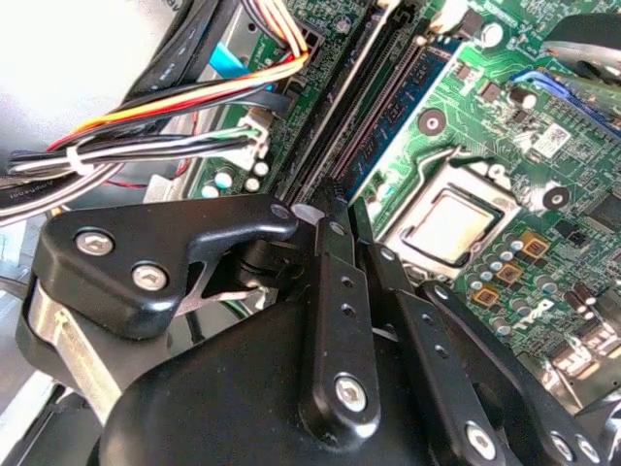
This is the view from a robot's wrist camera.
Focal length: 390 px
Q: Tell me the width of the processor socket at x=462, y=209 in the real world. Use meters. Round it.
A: About 0.06 m across.
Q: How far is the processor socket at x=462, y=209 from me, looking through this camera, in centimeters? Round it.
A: 18 cm.
